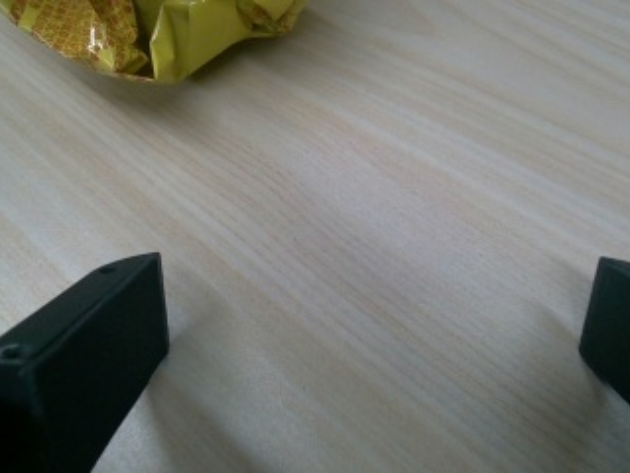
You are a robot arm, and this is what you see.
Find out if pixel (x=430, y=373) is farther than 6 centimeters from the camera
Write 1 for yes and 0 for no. 1
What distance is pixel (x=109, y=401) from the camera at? ~6.3 centimeters.
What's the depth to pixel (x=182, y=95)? ~13.2 centimeters.
